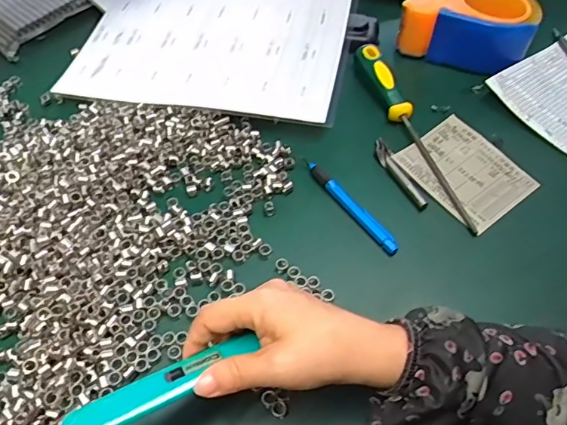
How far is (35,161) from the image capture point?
1.546 ft

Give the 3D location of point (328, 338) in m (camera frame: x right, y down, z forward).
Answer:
(0.026, 0.072, 0.288)

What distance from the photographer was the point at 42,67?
595 millimetres

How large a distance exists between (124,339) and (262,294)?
0.463 feet

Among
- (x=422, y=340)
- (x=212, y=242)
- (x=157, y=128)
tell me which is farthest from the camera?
(x=157, y=128)

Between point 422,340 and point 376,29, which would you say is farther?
point 376,29

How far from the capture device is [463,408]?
288 millimetres

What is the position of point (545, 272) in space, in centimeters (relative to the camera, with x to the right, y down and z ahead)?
(22.7, 5.2, 43.6)

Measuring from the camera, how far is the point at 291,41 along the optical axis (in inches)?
22.49

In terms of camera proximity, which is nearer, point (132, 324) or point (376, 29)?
point (132, 324)

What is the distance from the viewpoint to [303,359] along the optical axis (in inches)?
11.15

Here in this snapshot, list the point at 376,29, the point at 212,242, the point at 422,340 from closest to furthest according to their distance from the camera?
the point at 422,340 < the point at 212,242 < the point at 376,29

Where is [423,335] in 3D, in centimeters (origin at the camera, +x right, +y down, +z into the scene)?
(8.5, 7.4, 30.3)

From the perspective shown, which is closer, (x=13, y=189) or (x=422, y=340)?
(x=422, y=340)

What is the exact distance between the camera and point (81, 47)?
0.599 meters

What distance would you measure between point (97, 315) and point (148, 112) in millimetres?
222

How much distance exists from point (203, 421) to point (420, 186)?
27.5 centimetres

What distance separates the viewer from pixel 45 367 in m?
0.364

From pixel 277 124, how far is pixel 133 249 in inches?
7.54

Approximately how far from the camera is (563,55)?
1.949 ft

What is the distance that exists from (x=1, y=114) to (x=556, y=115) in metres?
0.585

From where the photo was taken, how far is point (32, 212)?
436 mm

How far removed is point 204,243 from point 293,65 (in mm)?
235
